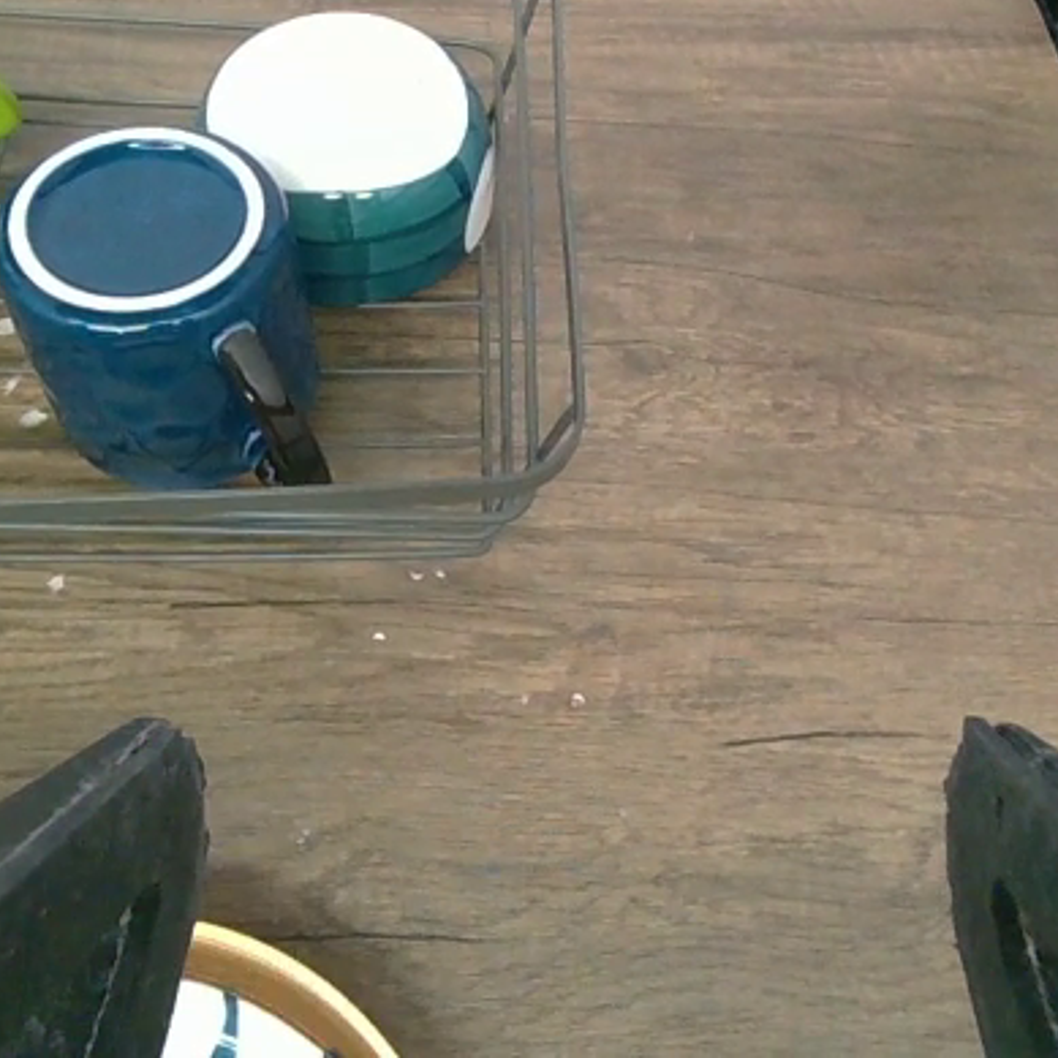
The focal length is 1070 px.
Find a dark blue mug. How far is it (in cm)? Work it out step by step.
Pixel: (145, 262)
Opposite edges: (23, 338), (300, 292)
Span in pixels = √((300 − 23)² + (338 − 292)²) = 281 px
Actual span ≈ 7.9 cm
Distance = focal length × actual span / span in pixels = 1070 × 7.9 / 281 = 30.1 cm
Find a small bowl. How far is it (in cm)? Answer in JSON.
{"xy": [284, 1010], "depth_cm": 27.8}
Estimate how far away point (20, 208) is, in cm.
29.8
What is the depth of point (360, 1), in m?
0.518
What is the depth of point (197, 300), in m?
0.291
